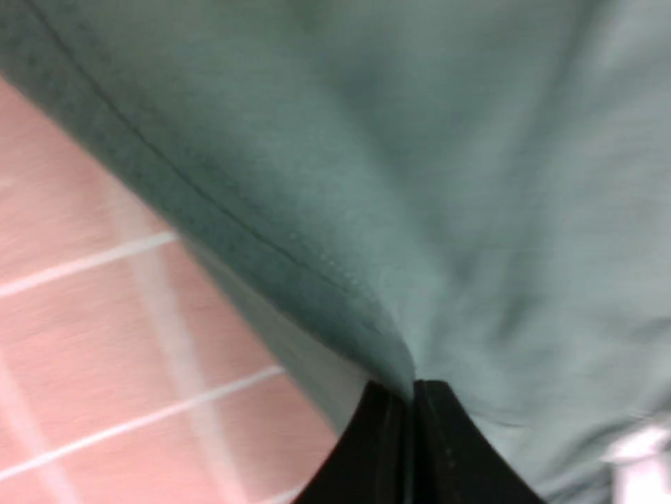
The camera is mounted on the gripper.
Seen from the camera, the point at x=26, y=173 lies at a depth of 0.143 m.
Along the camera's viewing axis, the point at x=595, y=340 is 0.222 m out.
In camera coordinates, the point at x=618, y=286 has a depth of 0.214 m.
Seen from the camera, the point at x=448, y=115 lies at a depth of 0.167 m.
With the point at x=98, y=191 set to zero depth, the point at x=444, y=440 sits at -0.060 m.
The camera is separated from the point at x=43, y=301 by 0.157 m.
